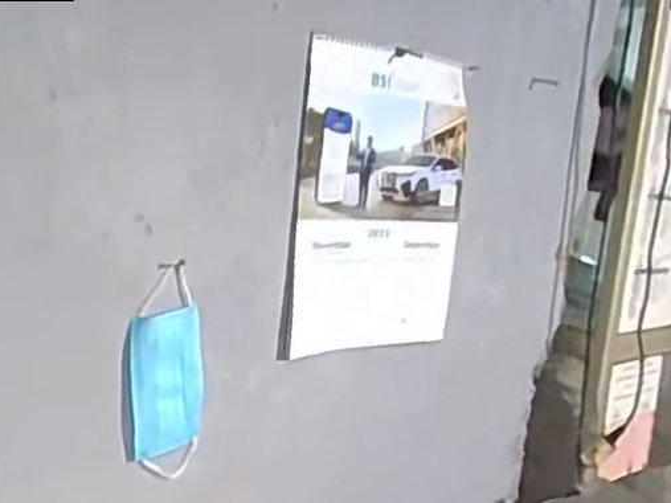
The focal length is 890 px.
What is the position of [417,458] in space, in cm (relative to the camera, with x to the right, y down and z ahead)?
(14.8, 37.4, 159.7)

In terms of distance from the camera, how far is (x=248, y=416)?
119.3cm

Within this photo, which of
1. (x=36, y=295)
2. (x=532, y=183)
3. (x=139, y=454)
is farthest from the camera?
(x=532, y=183)

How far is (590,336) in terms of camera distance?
5.388 ft

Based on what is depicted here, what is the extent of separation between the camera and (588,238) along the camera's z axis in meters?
1.61

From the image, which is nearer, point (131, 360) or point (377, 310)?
point (131, 360)

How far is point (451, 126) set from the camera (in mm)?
1299

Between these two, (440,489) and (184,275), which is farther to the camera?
(440,489)

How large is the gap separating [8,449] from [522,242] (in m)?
0.95

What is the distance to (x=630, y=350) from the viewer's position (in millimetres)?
1588

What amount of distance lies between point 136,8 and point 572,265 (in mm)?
997

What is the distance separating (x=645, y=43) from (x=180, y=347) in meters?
1.01

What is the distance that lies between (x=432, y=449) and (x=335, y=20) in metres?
0.82

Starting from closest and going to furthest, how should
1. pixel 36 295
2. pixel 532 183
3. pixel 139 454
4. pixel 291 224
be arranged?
pixel 36 295 < pixel 139 454 < pixel 291 224 < pixel 532 183

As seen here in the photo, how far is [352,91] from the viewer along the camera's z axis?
1.19 metres

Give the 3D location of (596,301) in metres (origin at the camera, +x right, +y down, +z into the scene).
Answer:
(0.487, 0.093, 1.636)

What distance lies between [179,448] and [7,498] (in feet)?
0.70

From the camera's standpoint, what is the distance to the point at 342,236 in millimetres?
1218

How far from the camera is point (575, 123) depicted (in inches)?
62.02

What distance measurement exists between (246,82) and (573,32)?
704 mm

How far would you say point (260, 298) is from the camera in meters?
1.16

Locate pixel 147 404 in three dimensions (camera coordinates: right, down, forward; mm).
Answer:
(-219, 179, 1049)
